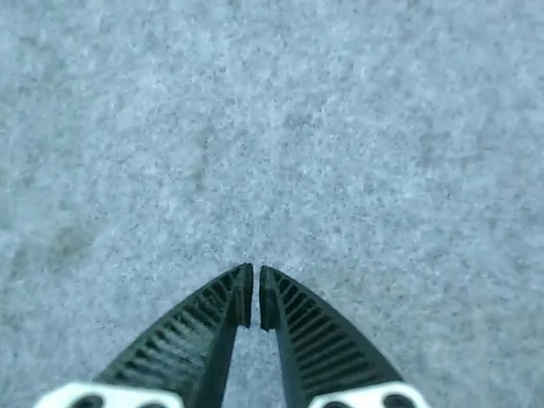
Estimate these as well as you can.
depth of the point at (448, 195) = 13.3 centimeters
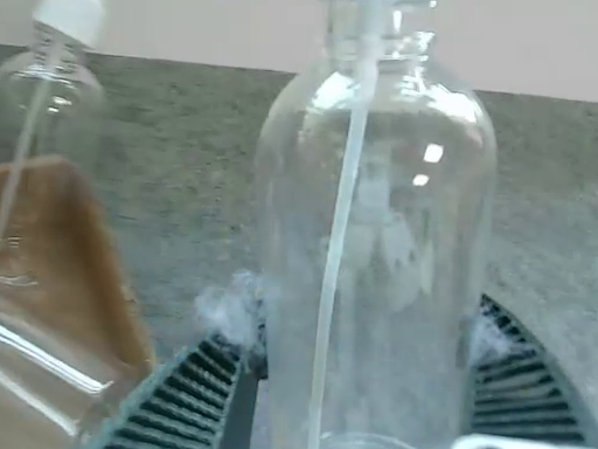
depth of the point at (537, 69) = 41.7 centimeters
